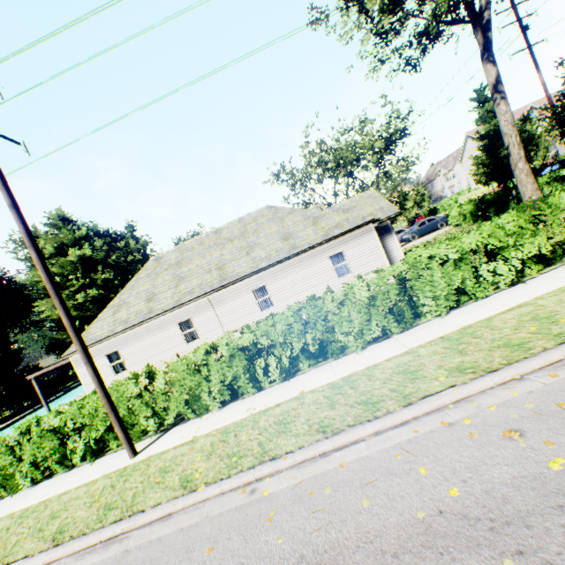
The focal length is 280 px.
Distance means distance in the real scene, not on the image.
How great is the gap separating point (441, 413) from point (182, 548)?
416 cm

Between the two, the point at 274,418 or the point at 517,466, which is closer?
the point at 517,466

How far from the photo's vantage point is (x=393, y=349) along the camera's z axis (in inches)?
268

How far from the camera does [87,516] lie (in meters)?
5.46

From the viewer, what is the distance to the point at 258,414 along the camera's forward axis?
6512mm

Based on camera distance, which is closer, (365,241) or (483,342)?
(483,342)

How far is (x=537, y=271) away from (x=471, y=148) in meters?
57.1

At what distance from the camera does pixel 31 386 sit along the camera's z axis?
125 ft

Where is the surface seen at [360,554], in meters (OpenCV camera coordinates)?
(0.79, 2.75, 2.85)

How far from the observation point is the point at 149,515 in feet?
15.4

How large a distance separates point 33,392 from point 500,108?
2120 inches

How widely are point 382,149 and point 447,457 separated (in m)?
39.3

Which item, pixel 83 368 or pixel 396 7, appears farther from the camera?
pixel 83 368

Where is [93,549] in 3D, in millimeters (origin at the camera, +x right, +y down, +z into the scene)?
(-3119, 4398, 4652)

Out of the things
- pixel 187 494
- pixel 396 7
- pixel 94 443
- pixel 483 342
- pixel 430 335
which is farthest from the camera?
pixel 396 7

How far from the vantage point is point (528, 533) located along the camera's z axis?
2.44m

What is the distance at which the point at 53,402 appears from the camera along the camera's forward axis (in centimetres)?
3183

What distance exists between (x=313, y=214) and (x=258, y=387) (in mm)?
13343

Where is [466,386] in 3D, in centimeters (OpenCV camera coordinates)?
(288, 162, 442)

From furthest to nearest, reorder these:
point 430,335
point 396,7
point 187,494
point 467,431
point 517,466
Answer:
point 396,7, point 430,335, point 187,494, point 467,431, point 517,466

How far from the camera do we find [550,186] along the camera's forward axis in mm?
15508

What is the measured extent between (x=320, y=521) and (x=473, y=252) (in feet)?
26.3

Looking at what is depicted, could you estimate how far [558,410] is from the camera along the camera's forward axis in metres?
3.46
